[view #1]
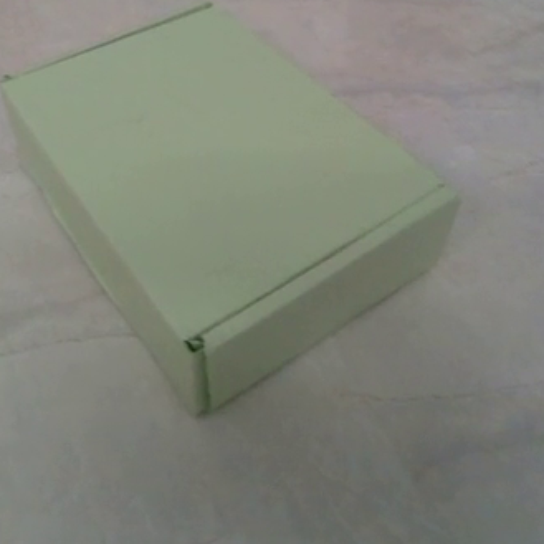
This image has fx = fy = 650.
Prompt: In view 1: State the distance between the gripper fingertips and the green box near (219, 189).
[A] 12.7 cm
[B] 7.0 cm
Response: [A]

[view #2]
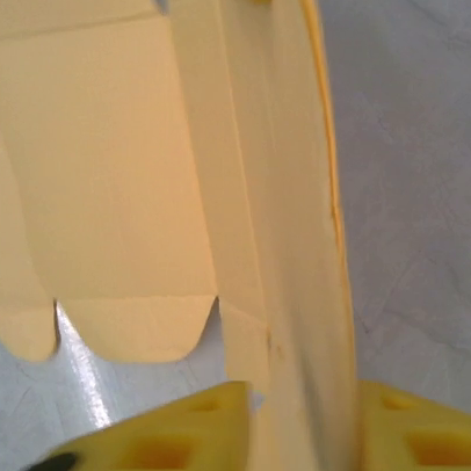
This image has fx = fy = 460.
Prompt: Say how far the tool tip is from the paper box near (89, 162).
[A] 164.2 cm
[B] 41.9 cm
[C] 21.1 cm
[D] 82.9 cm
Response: [C]

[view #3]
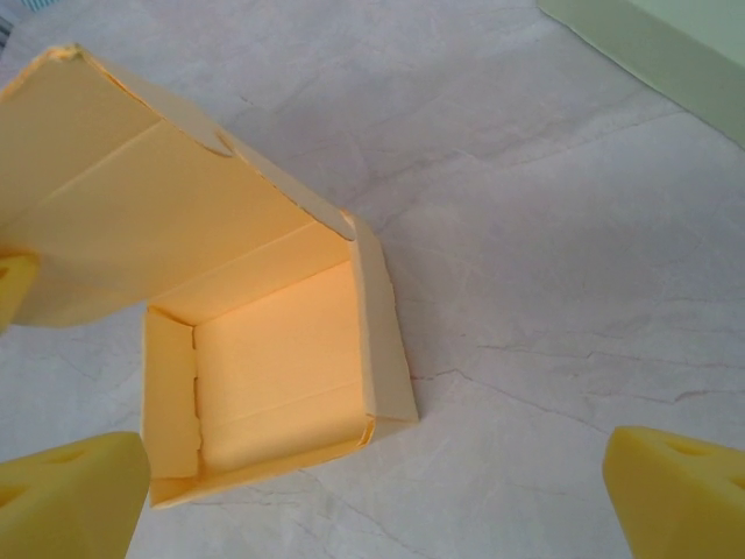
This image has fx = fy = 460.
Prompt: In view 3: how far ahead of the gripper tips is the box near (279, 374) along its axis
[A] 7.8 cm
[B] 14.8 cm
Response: [B]

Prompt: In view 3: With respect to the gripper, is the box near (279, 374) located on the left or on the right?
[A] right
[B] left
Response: [B]

